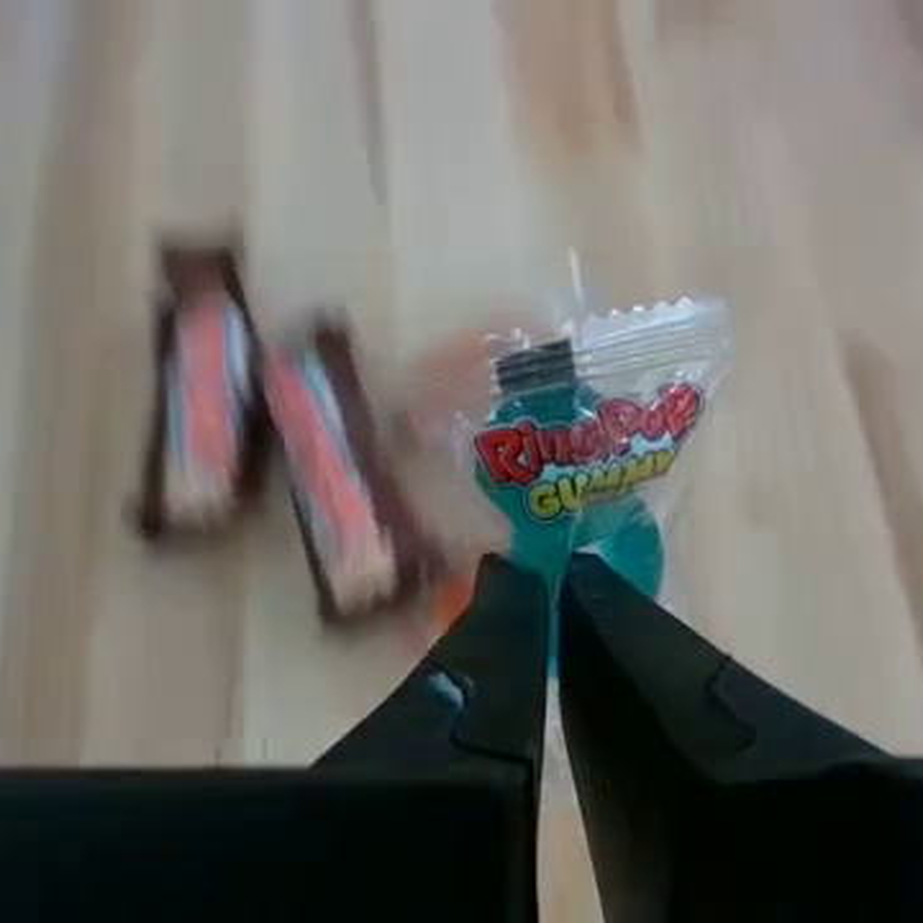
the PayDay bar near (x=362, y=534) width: 2.4 centimetres
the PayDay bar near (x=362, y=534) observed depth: 21.1 centimetres
